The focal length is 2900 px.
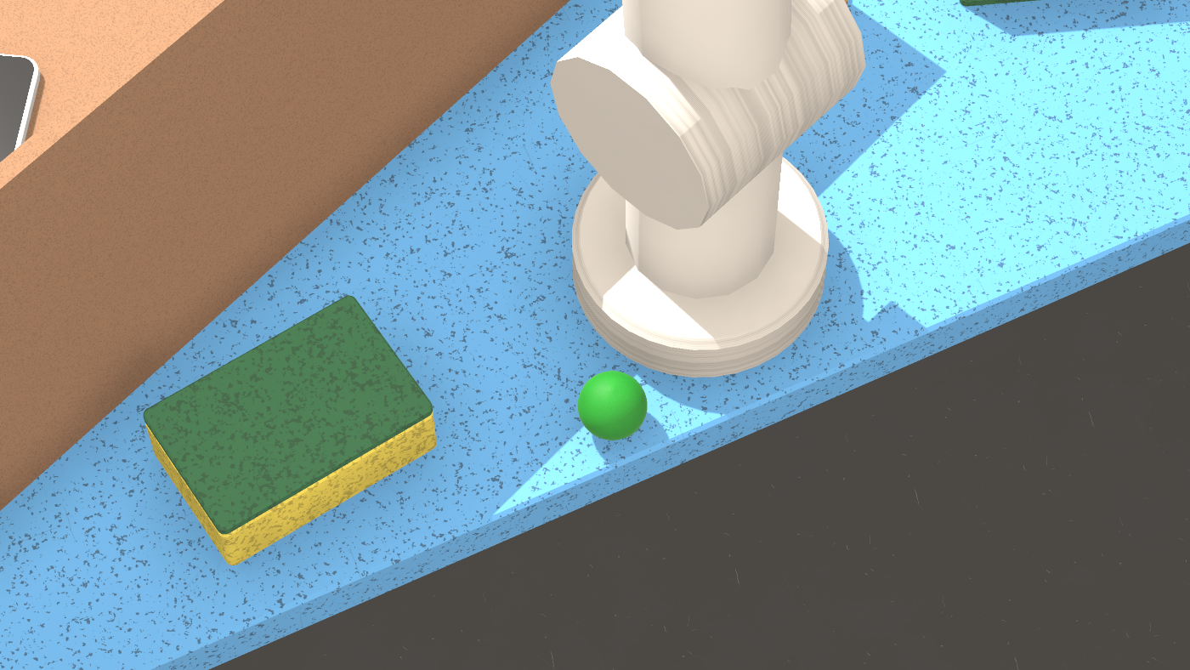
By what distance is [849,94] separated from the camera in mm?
1478

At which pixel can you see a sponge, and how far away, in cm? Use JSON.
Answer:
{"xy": [291, 429], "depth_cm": 134.0}

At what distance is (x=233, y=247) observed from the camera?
4.545ft

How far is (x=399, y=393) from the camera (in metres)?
1.349

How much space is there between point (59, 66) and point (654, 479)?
3.308 feet

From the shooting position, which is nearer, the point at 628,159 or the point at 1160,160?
the point at 628,159

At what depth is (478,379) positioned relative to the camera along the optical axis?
139.8cm

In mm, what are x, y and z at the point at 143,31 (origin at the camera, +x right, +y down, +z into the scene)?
(-233, -156, 1496)

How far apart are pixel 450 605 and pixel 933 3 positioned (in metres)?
0.976

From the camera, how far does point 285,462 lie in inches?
52.43

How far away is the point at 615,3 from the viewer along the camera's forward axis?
4.943ft

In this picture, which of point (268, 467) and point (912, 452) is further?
point (912, 452)

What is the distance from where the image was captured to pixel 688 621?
2342 millimetres

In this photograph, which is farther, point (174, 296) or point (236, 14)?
point (174, 296)

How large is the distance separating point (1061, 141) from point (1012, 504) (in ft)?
3.164

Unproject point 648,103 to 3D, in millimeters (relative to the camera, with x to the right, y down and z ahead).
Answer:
(23, -97, 1219)

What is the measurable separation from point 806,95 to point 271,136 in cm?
25.8

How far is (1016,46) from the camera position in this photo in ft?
4.895
